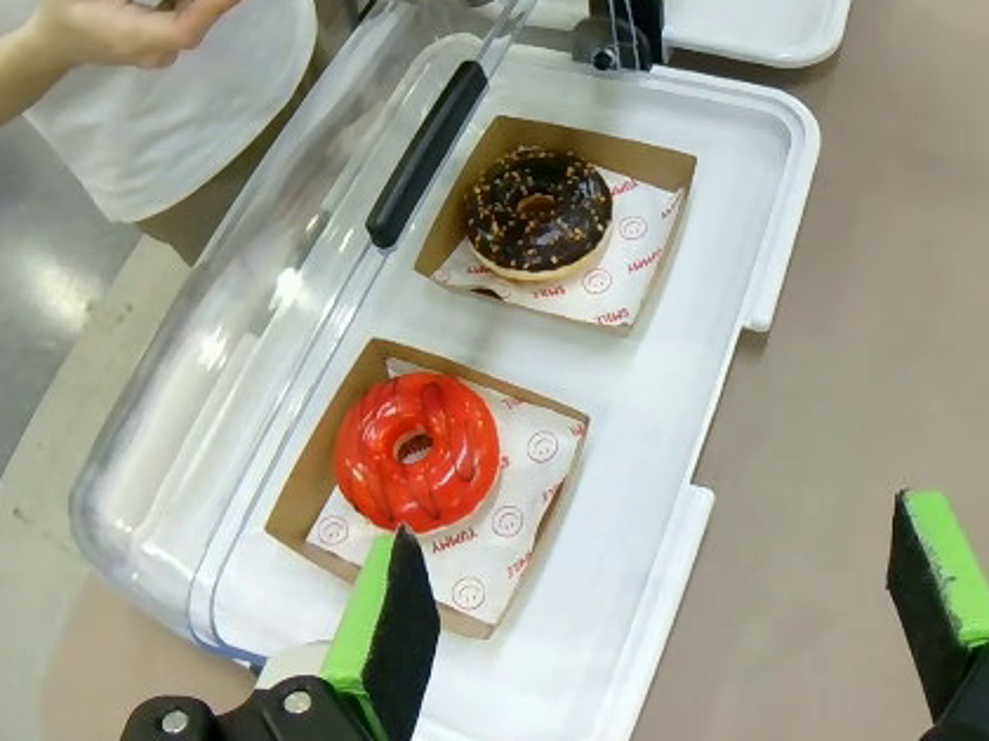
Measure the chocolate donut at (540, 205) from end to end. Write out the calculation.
Physical span ≈ 9.1 cm
Edges: (465, 212), (611, 212)
Span in the image = 611 - 465 = 146 px
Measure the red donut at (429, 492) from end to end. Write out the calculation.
Physical span ≈ 9.1 cm
Edges: (359, 512), (477, 394)
Span in the image = √((477 - 359)² + (512 - 394)²) = 167 px
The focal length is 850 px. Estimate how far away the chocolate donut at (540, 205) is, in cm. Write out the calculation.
Distance from the camera = focal length × physical span / span in the image = 850 × 9.1 / 146 = 53.0 cm
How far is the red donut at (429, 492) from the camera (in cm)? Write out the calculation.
Distance from the camera = focal length × physical span / span in the image = 850 × 9.1 / 167 = 46.3 cm
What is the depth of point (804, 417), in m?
0.469
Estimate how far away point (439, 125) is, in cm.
34.1
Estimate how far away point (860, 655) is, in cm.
39.8
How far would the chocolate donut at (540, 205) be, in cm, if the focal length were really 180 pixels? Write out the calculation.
Distance from the camera = focal length × physical span / span in the image = 180 × 9.1 / 146 = 11.2 cm
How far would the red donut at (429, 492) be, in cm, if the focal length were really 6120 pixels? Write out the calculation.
Distance from the camera = focal length × physical span / span in the image = 6120 × 9.1 / 167 = 333.5 cm
